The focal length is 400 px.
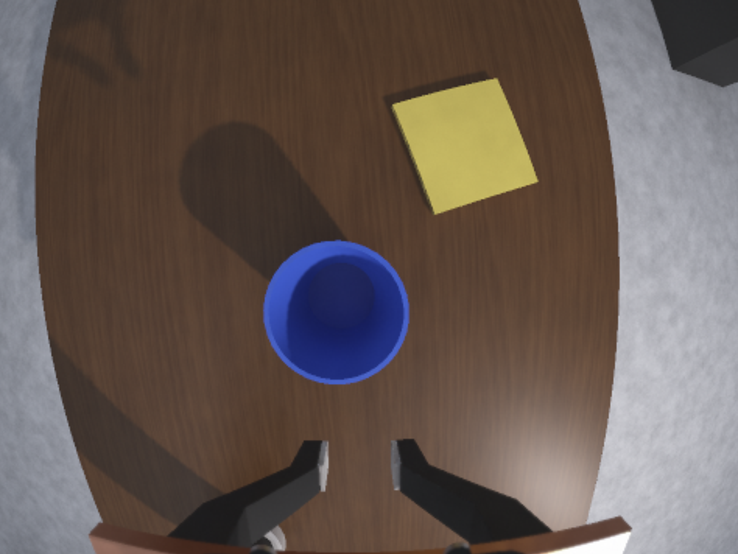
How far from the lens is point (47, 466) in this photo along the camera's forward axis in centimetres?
99.6

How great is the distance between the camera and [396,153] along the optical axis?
302mm

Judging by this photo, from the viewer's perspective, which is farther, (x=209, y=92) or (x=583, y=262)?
(x=583, y=262)

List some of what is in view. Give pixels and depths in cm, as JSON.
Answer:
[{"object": "tile", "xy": [464, 145], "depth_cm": 29.4}, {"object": "cup", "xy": [337, 312], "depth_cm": 30.5}]

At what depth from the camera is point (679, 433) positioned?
106.2 cm

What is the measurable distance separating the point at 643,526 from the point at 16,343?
246.6 centimetres

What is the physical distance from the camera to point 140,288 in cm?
30.2

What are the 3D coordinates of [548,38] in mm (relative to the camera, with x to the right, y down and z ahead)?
(168, -224, 297)

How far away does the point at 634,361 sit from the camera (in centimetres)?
103.0

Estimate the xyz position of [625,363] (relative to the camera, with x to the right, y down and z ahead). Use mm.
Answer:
(798, 250, 1029)

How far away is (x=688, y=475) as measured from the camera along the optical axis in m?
1.08

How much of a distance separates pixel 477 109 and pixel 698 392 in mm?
1458

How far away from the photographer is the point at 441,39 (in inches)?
11.62

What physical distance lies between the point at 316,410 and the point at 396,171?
20.4cm

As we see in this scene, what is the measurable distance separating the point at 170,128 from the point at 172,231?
0.296 ft

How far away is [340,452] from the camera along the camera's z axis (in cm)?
31.8
